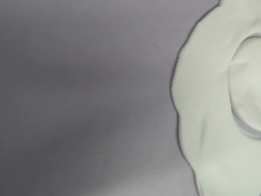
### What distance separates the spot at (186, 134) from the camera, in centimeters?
roughly 16.8 centimeters

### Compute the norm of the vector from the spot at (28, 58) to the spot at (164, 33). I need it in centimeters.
roughly 7.5 centimeters

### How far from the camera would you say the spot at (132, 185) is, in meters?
roughly 0.159 meters

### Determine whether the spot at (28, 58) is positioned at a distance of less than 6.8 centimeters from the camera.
no

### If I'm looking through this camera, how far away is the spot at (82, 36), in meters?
roughly 0.145 meters

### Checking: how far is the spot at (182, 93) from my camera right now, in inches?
roughly 6.5 inches

